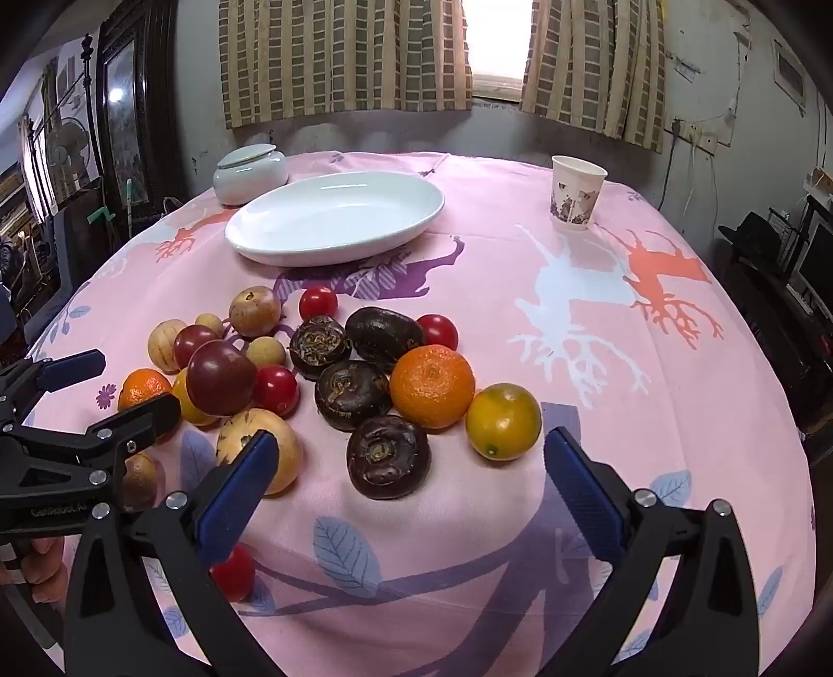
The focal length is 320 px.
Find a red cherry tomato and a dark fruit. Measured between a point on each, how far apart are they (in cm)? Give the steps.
Red cherry tomato: pixel (319, 299), depth ≈ 21.9 cm
Dark fruit: pixel (389, 452), depth ≈ 14.4 cm
Offset across the image ≈ 9.8 cm
Depth offset = 21.9 − 14.4 = 7.5 cm
Distance = √(offset across the image² + depth offset²) = √(9.8² + 7.5²) = 12.3 cm
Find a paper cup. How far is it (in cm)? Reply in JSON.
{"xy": [577, 179], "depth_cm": 30.1}
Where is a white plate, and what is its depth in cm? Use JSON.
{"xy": [328, 220], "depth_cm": 36.5}
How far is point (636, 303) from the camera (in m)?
0.239
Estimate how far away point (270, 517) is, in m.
0.133
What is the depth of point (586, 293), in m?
0.255
